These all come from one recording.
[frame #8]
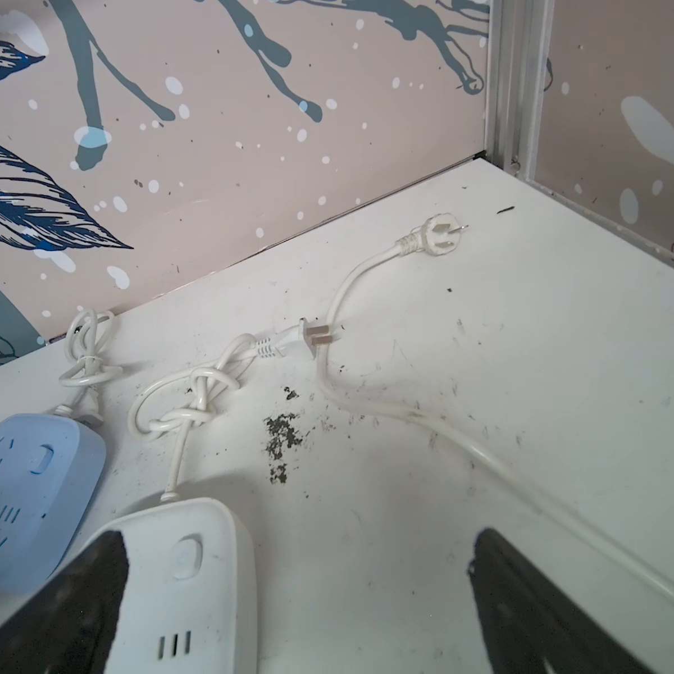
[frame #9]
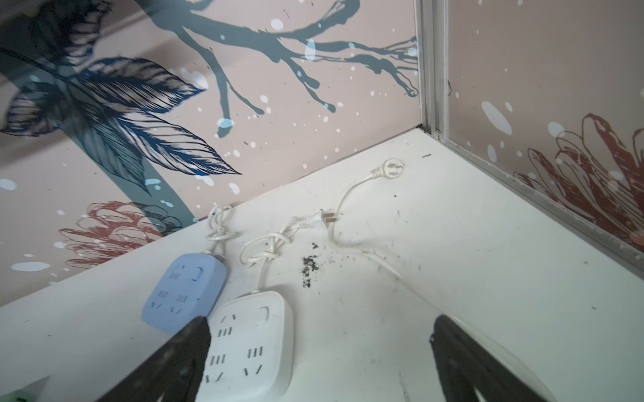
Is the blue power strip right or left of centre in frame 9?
left
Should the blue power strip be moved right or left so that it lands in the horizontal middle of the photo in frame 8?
right
